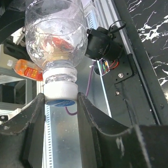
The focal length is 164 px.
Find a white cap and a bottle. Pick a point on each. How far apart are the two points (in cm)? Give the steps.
White cap: at (60, 89), depth ≈ 13.2 cm
Bottle: at (54, 25), depth ≈ 14.7 cm
Gap in the image plane ≈ 5.7 cm
Depth gap = 14.7 - 13.2 = 1.5 cm
Straight-line distance = √(gap in the image plane² + depth gap²) = √(5.7² + 1.5²) = 5.9 cm
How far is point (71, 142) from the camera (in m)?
0.624
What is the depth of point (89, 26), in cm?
68.8
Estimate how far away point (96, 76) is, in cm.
58.9
